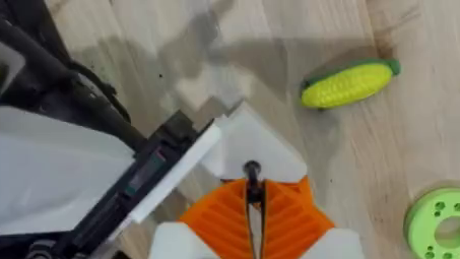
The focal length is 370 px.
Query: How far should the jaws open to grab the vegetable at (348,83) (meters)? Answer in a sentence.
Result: The real width of the vegetable at (348,83) is roughly 0.032 m.
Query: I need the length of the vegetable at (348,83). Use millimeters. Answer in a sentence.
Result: Physically, the vegetable at (348,83) is about 94 mm in length.
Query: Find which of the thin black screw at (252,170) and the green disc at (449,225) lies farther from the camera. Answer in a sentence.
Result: Given the thin black screw at (252,170) and the green disc at (449,225), the farther one from the lens is the green disc.
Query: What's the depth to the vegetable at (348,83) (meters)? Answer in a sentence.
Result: From the viewpoint of this photo, the vegetable at (348,83) is 0.340 m away.
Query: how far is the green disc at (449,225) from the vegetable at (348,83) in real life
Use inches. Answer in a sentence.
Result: The segment joining the vegetable at (348,83) and the green disc at (449,225) has a length of 7.9 in.
